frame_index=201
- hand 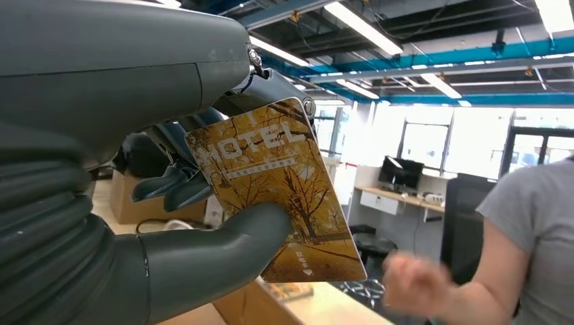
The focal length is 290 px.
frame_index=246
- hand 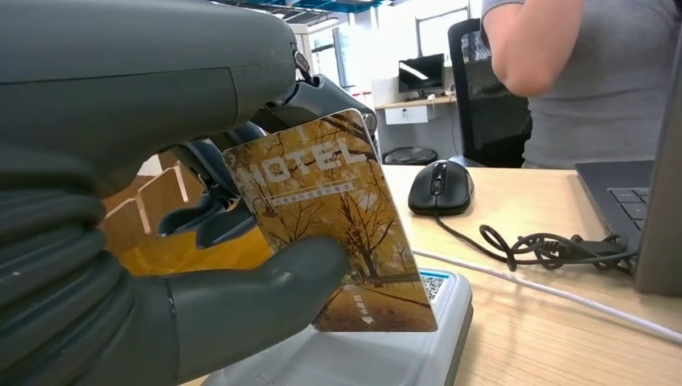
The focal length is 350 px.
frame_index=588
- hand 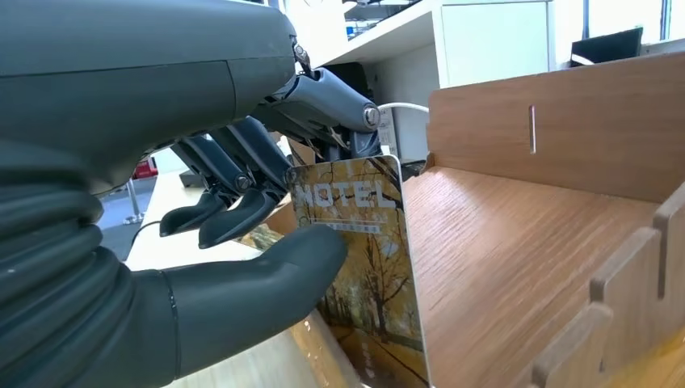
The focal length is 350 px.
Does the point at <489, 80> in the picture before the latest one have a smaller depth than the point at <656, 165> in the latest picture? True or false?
false
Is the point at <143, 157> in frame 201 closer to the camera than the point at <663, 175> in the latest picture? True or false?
false
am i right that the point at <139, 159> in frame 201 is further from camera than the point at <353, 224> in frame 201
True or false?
false
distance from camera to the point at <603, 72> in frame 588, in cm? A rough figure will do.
16
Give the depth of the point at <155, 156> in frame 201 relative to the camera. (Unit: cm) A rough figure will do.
69
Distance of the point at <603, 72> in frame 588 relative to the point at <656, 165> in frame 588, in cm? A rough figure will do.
5
